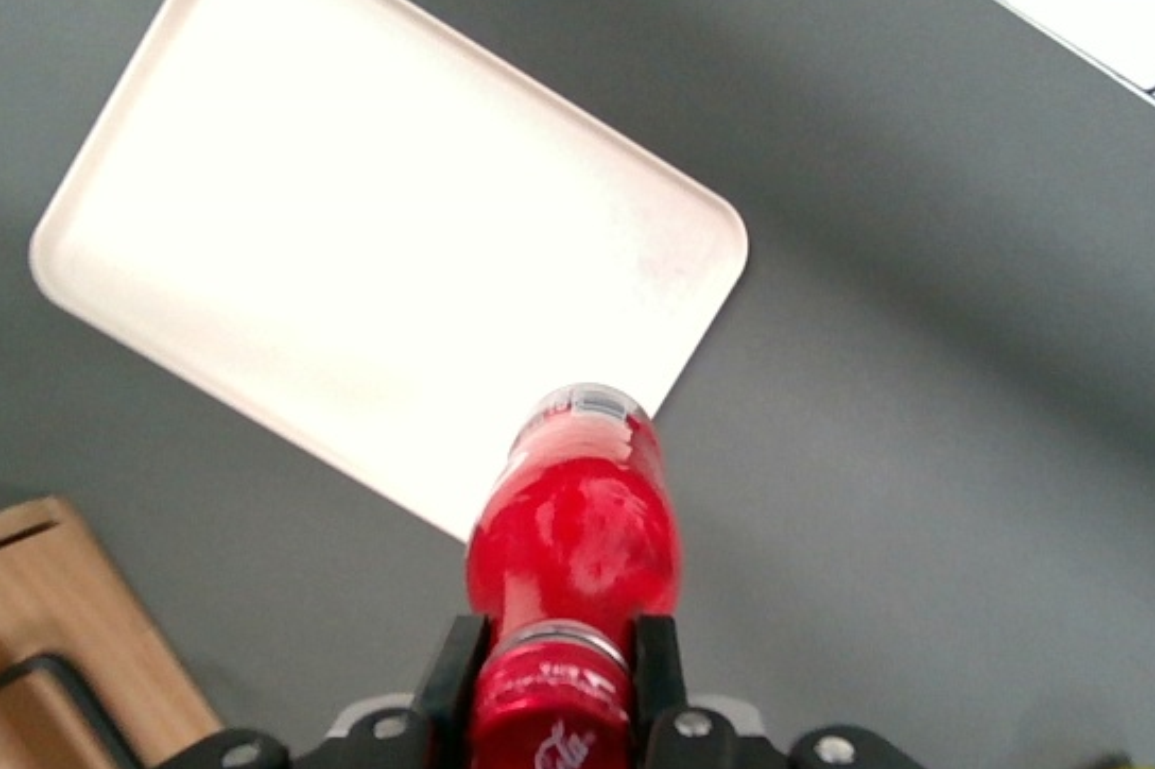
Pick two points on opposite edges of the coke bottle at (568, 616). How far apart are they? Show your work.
Actual size ≈ 3.5 cm
Edge pixels: (484, 616), (669, 618)
Size in pixels = √((669 - 484)² + (618 - 616)²) = 185 px
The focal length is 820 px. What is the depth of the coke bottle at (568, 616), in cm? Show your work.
Distance = focal length · actual size / size in pixels = 820 · 3.5 / 185 = 15.5 cm
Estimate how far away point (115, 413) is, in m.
0.515
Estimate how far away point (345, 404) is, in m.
0.520
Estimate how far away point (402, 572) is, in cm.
53.2
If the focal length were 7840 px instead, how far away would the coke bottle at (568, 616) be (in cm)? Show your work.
Distance = focal length · actual size / size in pixels = 7840 · 3.5 / 185 = 148.3 cm
